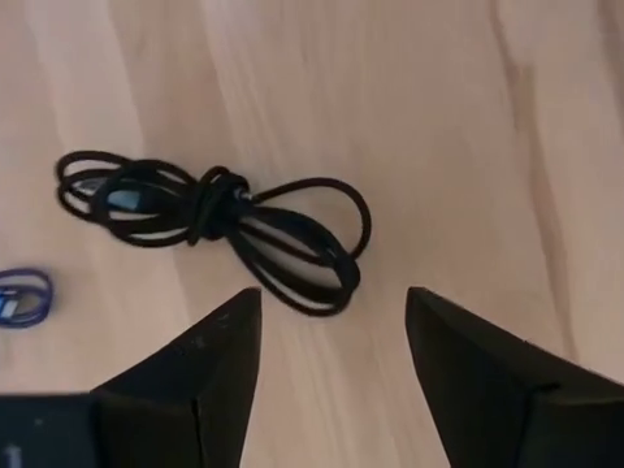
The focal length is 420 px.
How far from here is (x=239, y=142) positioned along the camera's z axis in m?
0.22

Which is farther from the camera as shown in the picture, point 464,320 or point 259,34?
point 259,34

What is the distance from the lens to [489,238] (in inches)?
8.23

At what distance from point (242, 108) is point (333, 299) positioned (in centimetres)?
10.9

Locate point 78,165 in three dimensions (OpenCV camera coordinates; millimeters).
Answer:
(-130, -38, 229)

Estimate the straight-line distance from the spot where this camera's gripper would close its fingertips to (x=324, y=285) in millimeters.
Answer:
105

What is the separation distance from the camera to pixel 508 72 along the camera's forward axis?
205 millimetres

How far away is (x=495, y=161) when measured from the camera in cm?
20.7

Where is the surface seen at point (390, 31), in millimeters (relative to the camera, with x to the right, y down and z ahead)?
(39, -100, 209)

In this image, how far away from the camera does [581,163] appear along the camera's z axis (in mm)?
203

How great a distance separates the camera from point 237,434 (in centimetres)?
7.8

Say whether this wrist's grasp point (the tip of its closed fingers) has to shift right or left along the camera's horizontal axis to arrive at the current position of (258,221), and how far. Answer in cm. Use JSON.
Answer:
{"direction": "left", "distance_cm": 3.4}

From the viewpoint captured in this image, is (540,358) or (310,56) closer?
(540,358)

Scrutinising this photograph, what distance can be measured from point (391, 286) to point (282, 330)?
62mm

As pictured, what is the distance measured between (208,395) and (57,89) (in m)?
0.23

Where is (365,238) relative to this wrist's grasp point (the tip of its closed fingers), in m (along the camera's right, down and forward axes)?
(0.020, -0.018, 0.105)

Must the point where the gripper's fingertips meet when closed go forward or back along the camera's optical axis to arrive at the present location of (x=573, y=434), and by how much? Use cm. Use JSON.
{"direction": "back", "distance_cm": 5.7}

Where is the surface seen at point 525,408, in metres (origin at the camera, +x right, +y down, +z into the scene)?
(0.031, 0.026, 0.062)

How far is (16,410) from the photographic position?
3.4cm

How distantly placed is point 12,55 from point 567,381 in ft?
0.96

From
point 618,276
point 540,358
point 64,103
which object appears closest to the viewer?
point 540,358

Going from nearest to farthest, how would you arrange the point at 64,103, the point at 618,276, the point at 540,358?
the point at 540,358
the point at 618,276
the point at 64,103

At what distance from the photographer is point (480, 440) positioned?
7.5cm

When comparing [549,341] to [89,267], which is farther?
[89,267]

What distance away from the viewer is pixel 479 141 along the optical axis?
0.681 feet

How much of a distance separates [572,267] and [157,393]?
0.21 m

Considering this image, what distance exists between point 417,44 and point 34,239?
0.766ft
